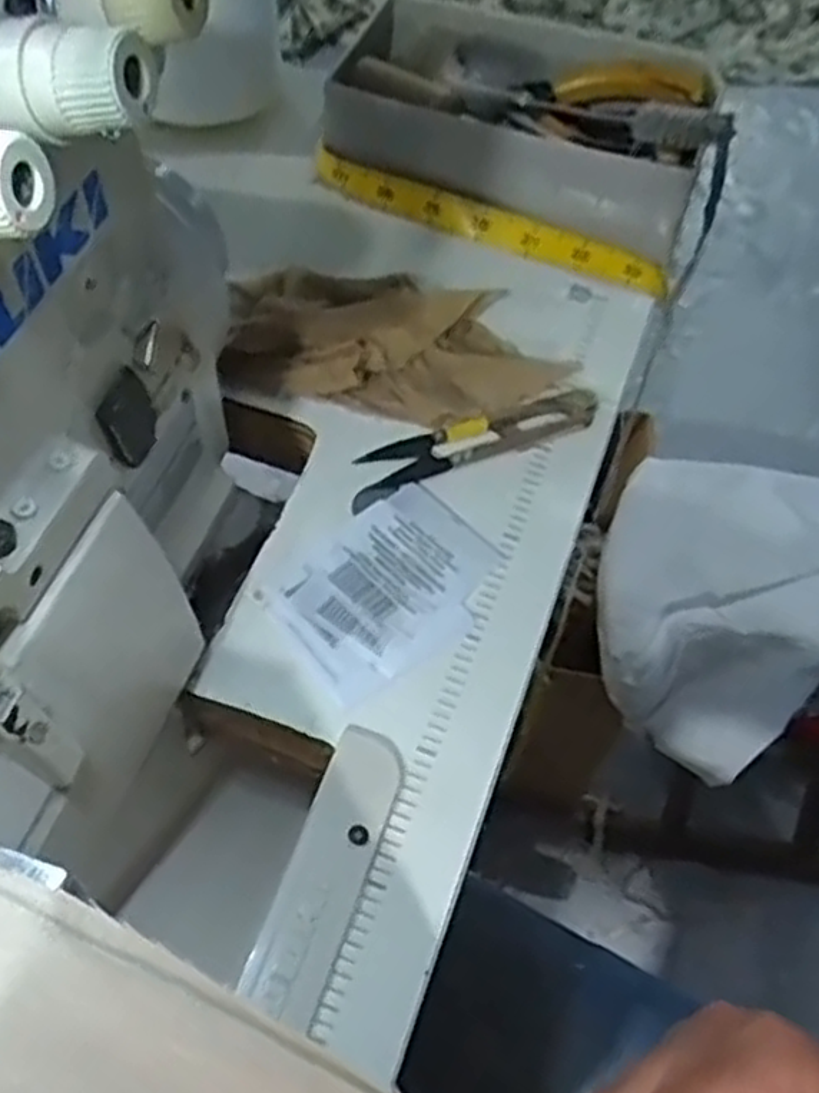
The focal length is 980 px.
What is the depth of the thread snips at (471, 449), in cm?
40.1
